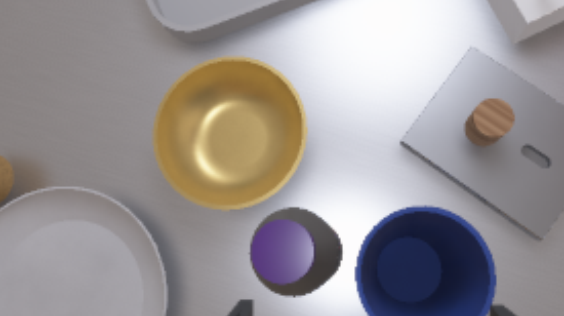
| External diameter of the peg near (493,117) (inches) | 1 |
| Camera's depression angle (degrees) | 77 |
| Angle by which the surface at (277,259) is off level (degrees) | 0 |
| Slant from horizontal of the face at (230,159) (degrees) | 0 |
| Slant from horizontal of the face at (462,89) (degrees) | 0 |
